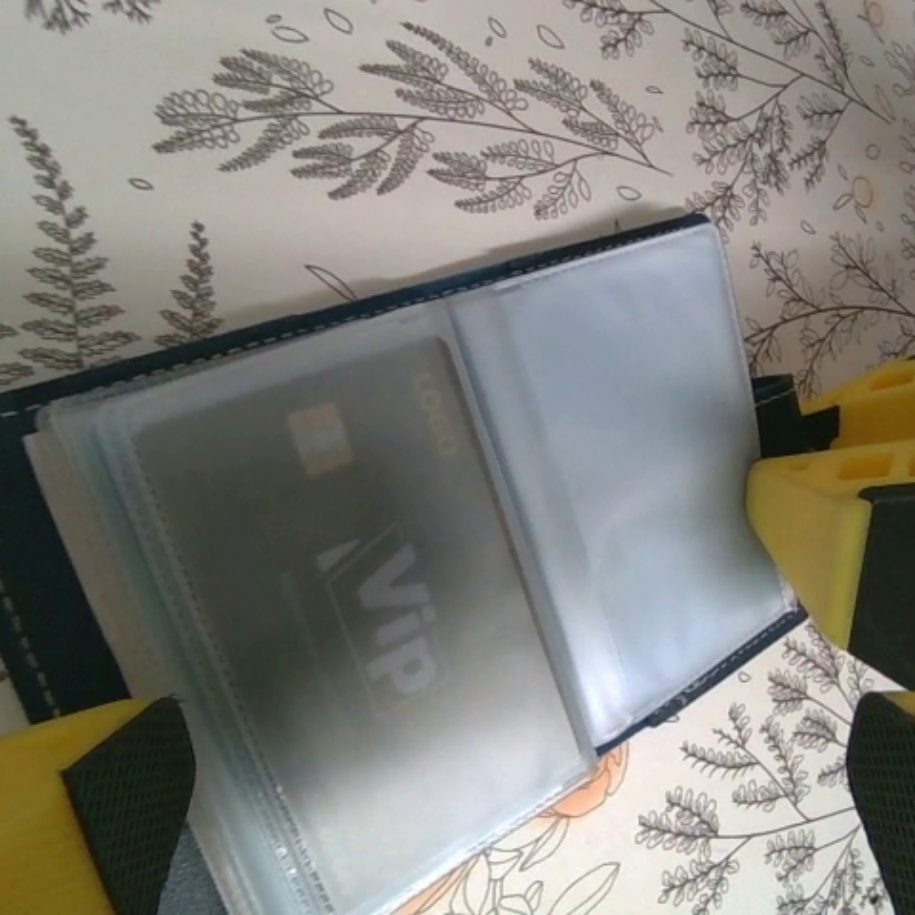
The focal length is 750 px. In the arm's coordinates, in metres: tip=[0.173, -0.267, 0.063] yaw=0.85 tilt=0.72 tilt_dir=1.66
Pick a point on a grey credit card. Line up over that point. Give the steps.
Grey credit card: pixel (330, 513)
Spot straight below the gripper: (399, 671)
Gap right in the image: about -0.012 m
Gap up in the image: about 0.027 m
Image right, in the arm's axes = (cos(yaw), sin(yaw)) = (cos(0.85), sin(0.85)) = (0.660, 0.751)
Image up, in the arm's axes = (-sin(yaw), cos(yaw)) = (-0.751, 0.660)
Move = gap right * image right + gap up * image up = -0.012 * (0.660, 0.751) + 0.027 * (-0.751, 0.660) = (-0.028, 0.009) m
New position = tip + move = (0.173, -0.267) + (-0.028, 0.009) = (0.145, -0.258) m
Length of the move = sqrt((-0.028)^2 + 0.009^2) = 0.029 m
Lined up to begin with (within 0.02 m)? 0.029 >= 0.02, so no
